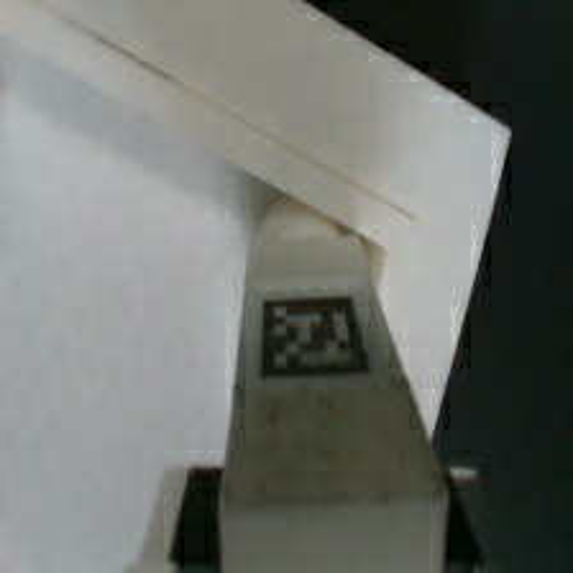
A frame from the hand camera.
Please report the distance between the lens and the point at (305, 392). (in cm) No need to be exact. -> It's about 7 centimetres away.
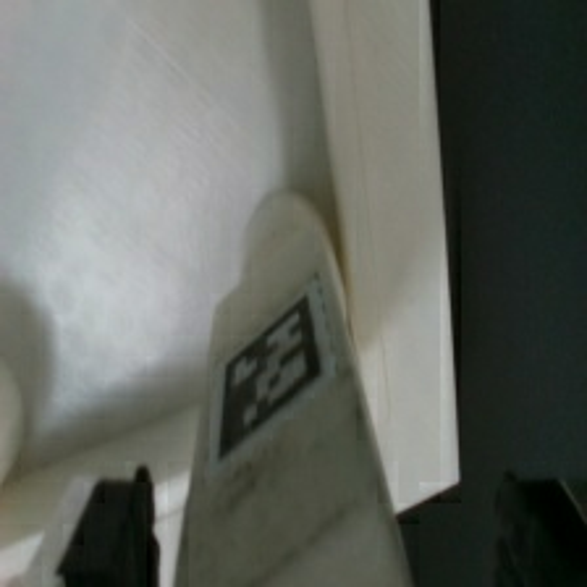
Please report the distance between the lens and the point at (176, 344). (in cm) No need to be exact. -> It's about 14 centimetres away.
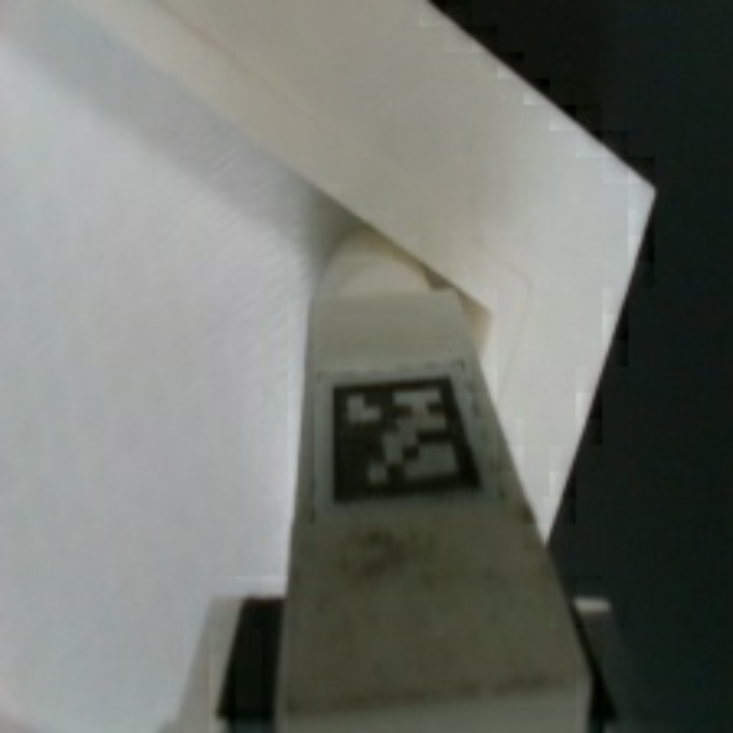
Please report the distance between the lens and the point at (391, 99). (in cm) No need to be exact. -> It's about 10 centimetres away.
